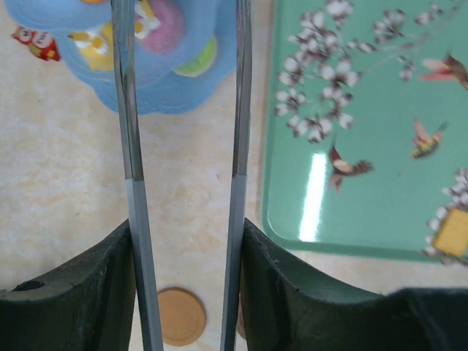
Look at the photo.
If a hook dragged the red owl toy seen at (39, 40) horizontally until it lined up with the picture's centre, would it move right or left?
right
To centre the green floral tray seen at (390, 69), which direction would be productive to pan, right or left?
right
